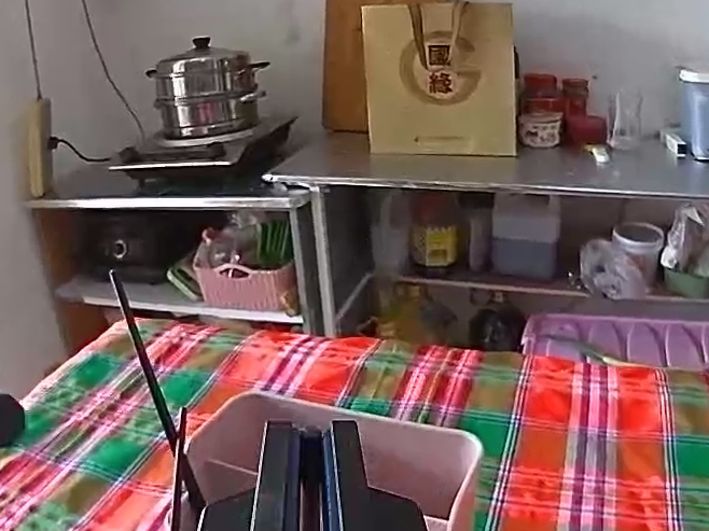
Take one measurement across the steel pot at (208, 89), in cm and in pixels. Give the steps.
Real size ≈ 24.1 cm
Edge pixels: (156, 93), (258, 80)
Size in the image = √((258 - 156)² + (93 - 80)²) = 103 px
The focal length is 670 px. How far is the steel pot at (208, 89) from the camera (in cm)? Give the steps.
Distance from the camera = focal length · real size / size in the image = 670 · 24.1 / 103 = 156.8 cm
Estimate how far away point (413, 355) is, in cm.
66.4
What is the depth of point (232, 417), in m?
0.379
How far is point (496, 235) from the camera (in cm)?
151.9
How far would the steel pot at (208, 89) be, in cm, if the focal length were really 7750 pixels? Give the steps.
Distance from the camera = focal length · real size / size in the image = 7750 · 24.1 / 103 = 1813.3 cm
